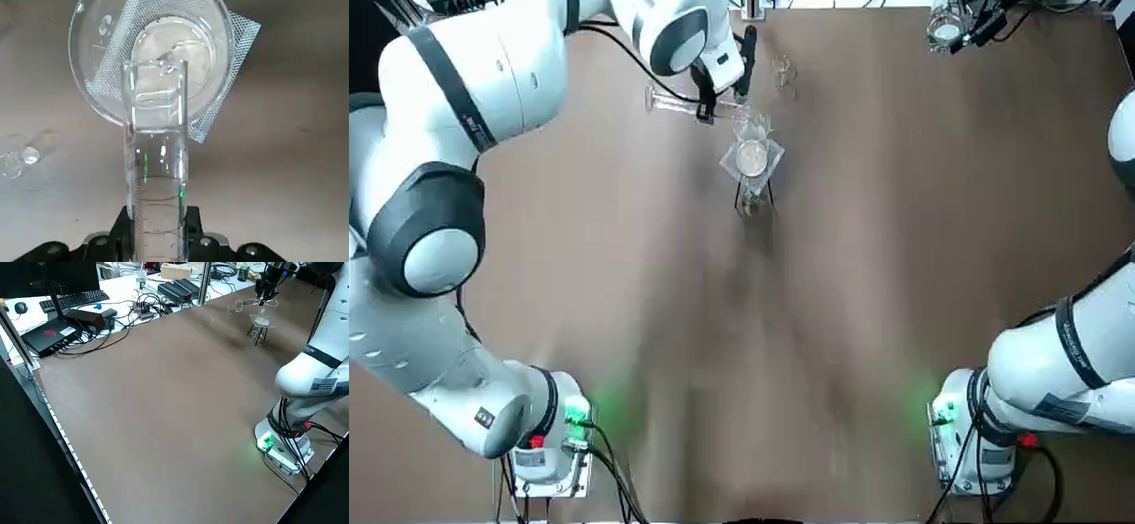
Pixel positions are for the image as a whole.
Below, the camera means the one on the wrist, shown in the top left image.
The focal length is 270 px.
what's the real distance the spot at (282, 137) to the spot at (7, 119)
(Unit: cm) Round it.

44 cm.

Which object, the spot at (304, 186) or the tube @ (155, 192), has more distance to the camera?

The spot at (304, 186).

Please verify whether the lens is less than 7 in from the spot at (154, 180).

Yes.

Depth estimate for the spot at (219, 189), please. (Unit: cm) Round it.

42 cm.

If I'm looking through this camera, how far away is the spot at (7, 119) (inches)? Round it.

17 in.

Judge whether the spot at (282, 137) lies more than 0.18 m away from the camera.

Yes.

